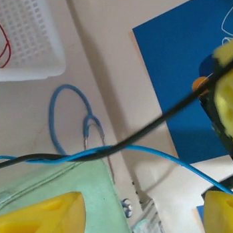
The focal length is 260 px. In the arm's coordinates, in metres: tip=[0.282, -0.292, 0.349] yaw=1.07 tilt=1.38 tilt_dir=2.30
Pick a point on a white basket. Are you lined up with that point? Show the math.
White basket: at (26, 54)
Where the gripper would land if lowered vertically: (144, 204)
Error right in the image ≈ 0.057 m (measured in the arm's xy plane; from this camera angle, the point appears left of the landing spot)
Error up in the image ≈ 0.346 m
Image right, in the arm's axes = (cos(yaw), sin(yaw)) = (cos(1.07), sin(1.07)) = (0.480, 0.877)
Image up, in the arm's axes = (-sin(yaw), cos(yaw)) = (-0.877, 0.480)
Move = error right × image right + error up × image up = 0.057 × (0.480, 0.877) + 0.346 × (-0.877, 0.480) = (-0.276, 0.216) m
New position = tip + move = (0.282, -0.292) + (-0.276, 0.216) = (0.006, -0.076) m
Length of the move = √((-0.276)² + 0.216²) = 0.350 m
Lined up (within 0.02 m)? 0.350 ≥ 0.02, so no
